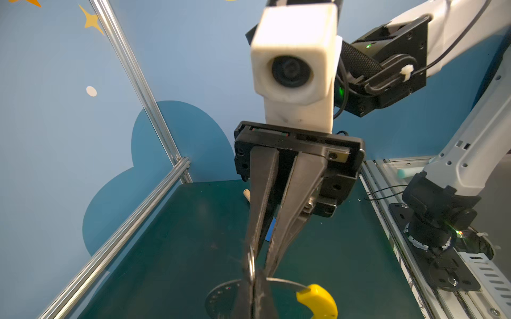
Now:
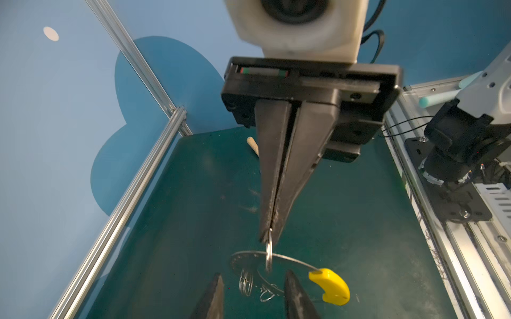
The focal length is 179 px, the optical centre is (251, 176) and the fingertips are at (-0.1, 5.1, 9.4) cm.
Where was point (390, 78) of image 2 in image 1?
[356, 145]
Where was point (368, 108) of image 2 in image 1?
[343, 166]
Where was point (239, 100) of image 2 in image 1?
[248, 148]
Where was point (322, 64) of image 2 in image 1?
[309, 131]
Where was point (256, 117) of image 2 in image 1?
[251, 165]
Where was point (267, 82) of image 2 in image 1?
[272, 137]
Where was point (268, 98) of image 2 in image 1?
[272, 147]
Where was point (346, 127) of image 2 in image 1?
[328, 181]
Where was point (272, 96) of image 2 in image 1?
[275, 146]
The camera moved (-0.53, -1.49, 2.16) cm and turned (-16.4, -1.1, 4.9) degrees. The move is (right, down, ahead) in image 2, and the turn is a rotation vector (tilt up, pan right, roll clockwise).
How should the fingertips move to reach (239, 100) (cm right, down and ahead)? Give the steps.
In image 1: (248, 148)
Lens distortion: small
Without the rotation = (248, 148) rotated by (16.4, 1.1, -4.9) degrees = (246, 92)
Disparity in y = 92 - 100 = -8 px, too small to triangulate
Estimated depth ≈ 11.4 cm
Right of the camera ≈ -0.8 cm
Down from the camera ≈ -4.6 cm
From the fingertips = (right, down, depth) - fingertips = (-0.8, -4.6, 11.4) - (-0.1, 5.1, 9.4) = (-0.7, -9.7, 2.0) cm
Between the fingers? no
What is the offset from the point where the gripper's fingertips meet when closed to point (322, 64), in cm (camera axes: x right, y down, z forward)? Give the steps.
In image 1: (309, 131)
Lens distortion: small
Without the rotation = (309, 131) rotated by (16.4, 1.1, -4.9) degrees = (314, 64)
Disparity in x = 314 - 322 = -8 px, too small to triangulate
Estimated depth ≈ 10.4 cm
Right of the camera ≈ 4.2 cm
Down from the camera ≈ -6.1 cm
From the fingertips = (right, down, depth) - fingertips = (4.2, -6.1, 10.4) - (-0.1, 5.1, 9.4) = (4.3, -11.2, 1.0) cm
Between the fingers? no
